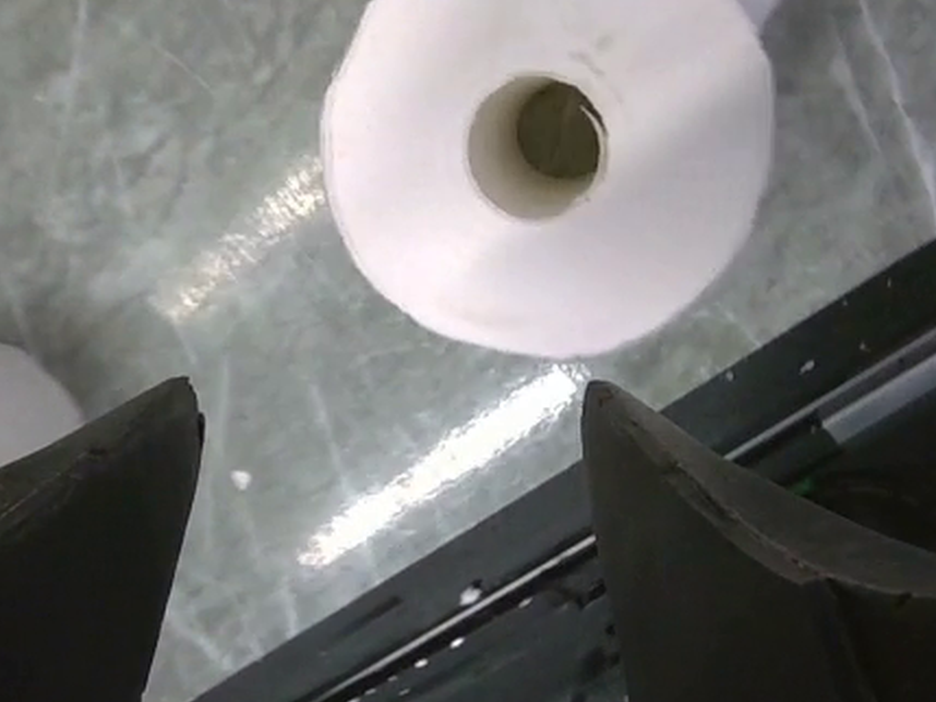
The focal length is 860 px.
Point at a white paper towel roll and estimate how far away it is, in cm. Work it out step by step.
Position in the image: (520, 249)
Opposite edges: (324, 132), (771, 132)
Apparent size = 771 - 324 = 447 px
Actual size ≈ 11.0 cm
Distance = focal length × actual size / apparent size = 860 × 11.0 / 447 = 21.2 cm
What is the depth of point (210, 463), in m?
0.38
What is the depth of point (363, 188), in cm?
22.5
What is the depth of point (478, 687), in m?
0.37
